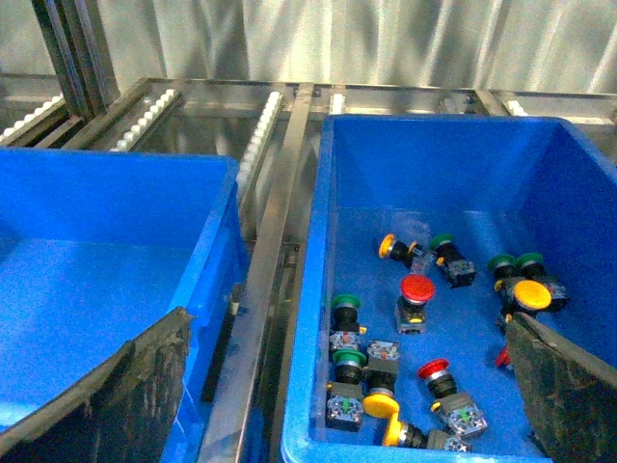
The forward offset of the yellow button at 392,431 from the gripper's fingertips along the tool axis is 15 centimetres.
In the photo, the yellow button at 392,431 is found to the right of the gripper.
Compared with the jaws, the red button at 416,286 is off to the right.
The approach depth from the fingertips to the red button at 416,286 is about 30 centimetres.
